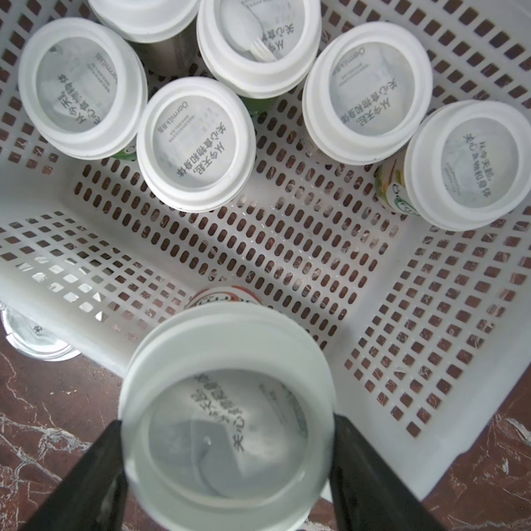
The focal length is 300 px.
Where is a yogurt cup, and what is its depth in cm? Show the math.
Location: (81, 72)
Edge pixels: (18, 76), (146, 101)
Apparent size = √((146 − 18)² + (101 − 76)²) = 130 px
Actual size ≈ 7.1 cm
Depth = focal length × actual size ÷ apparent size = 300 × 7.1 ÷ 130 = 16.4 cm
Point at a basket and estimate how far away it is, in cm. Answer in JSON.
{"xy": [429, 310], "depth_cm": 21.0}
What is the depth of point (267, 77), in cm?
16.9
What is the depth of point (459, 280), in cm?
20.6
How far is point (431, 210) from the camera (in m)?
0.183
